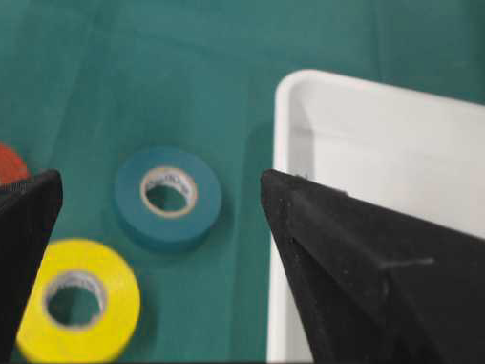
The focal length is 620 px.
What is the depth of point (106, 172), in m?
0.417
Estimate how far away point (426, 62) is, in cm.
53.6
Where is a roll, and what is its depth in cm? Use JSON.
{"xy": [161, 229], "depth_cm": 38.1}
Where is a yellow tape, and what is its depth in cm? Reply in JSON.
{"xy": [47, 341], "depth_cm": 33.1}
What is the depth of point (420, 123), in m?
0.458
